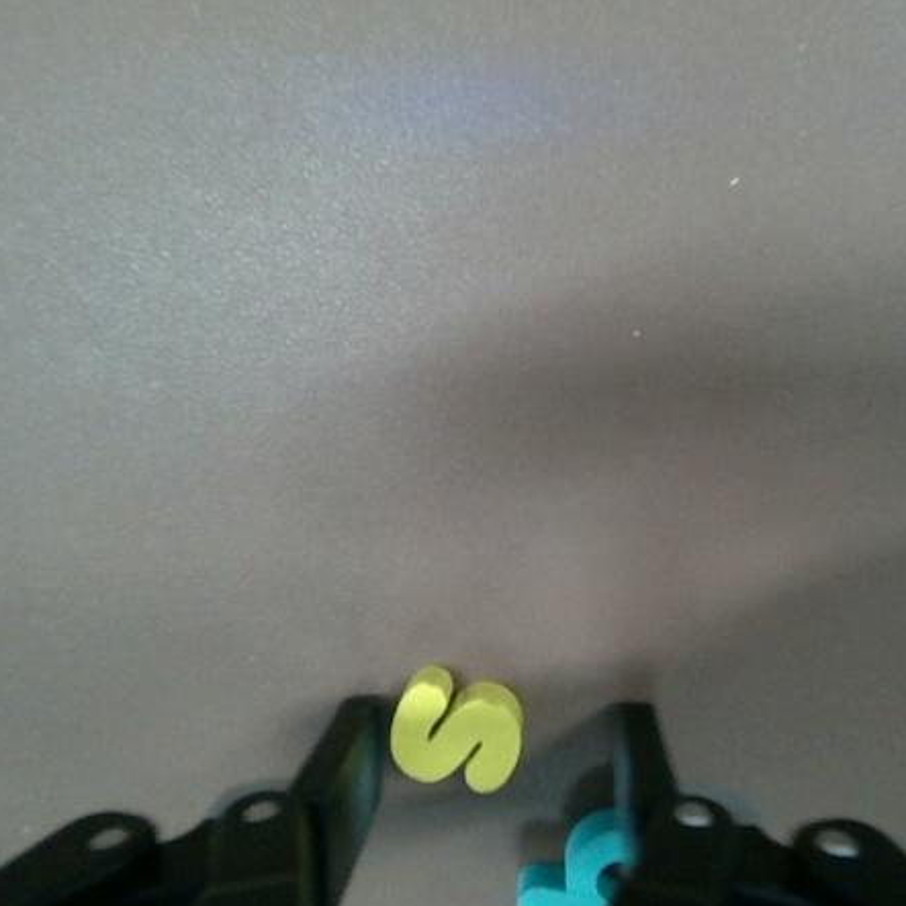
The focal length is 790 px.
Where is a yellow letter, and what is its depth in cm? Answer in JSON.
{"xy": [432, 741], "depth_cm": 15.2}
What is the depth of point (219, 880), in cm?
9.8
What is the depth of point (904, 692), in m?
0.155
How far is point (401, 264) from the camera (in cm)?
14.2
